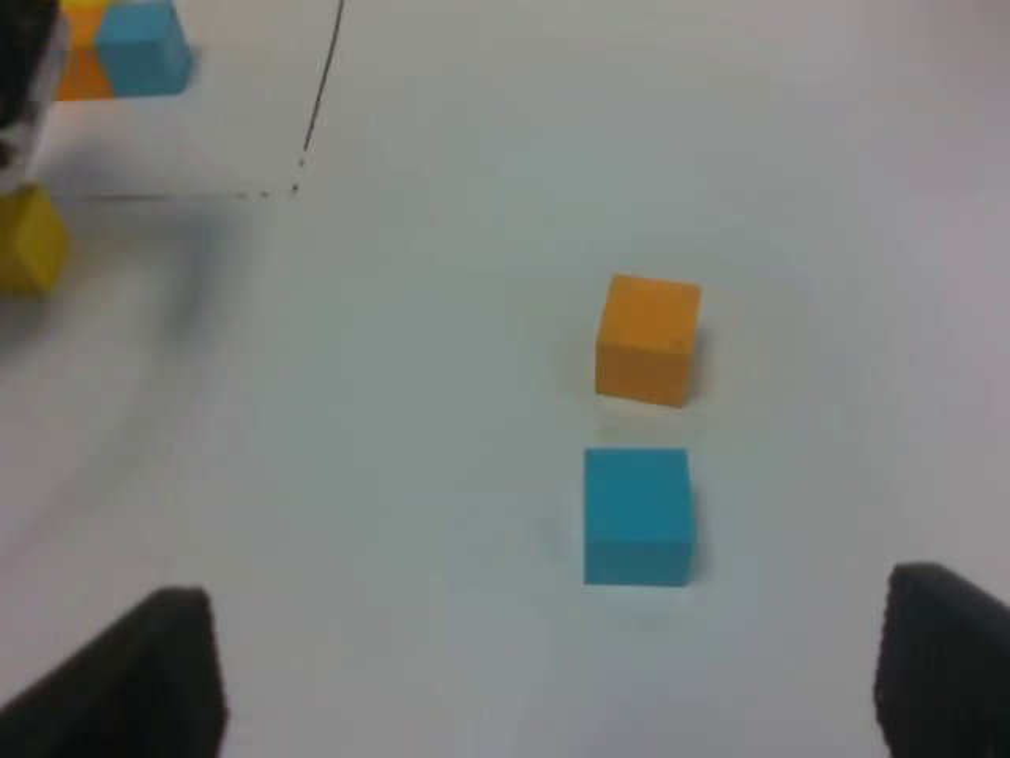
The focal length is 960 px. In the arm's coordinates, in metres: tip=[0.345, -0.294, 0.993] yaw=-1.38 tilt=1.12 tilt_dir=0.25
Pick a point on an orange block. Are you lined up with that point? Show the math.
Orange block: pixel (647, 337)
Spot straight below the gripper: below the picture
Offset right in the picture ≈ 0.044 m
Offset up in the picture ≈ 0.228 m
Picture right, in the arm's axes = (cos(yaw), sin(yaw)) = (cos(-1.38), sin(-1.38)) = (0.190, -0.982)
Picture up, in the arm's axes = (-sin(yaw), cos(yaw)) = (0.982, 0.190)
Move = offset right · picture right + offset up · picture up = 0.044 · (0.190, -0.982) + 0.228 · (0.982, 0.190) = (0.232, 0.000) m
New position = tip + move = (0.345, -0.294) + (0.232, 0.000) = (0.577, -0.294) m
Distance to move = √(0.232² + 0.000²) = 0.232 m
Lined up (within 0.02 m)? 0.232 ≥ 0.02, so no
